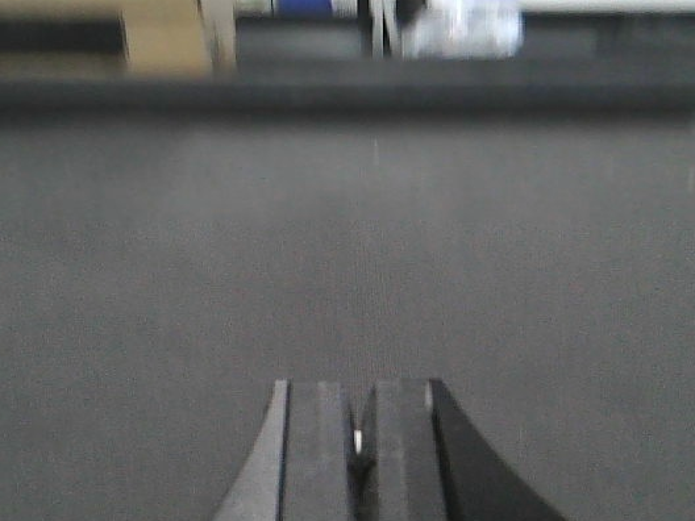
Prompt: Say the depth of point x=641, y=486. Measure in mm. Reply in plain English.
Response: Point x=641, y=486 sits about 432 millimeters away.

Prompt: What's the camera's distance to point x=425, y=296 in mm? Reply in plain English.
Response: It's 609 millimeters away.

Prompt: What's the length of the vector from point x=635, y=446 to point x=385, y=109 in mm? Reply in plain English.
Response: 670 millimeters

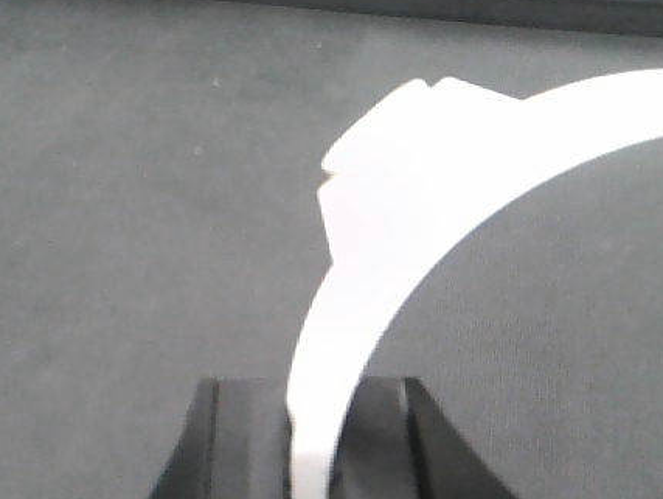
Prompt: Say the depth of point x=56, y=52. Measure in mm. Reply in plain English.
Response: Point x=56, y=52 sits about 882 millimeters away.

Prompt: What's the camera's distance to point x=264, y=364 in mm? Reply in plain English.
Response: It's 544 millimeters away.

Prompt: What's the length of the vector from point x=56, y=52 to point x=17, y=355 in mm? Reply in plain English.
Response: 460 millimeters

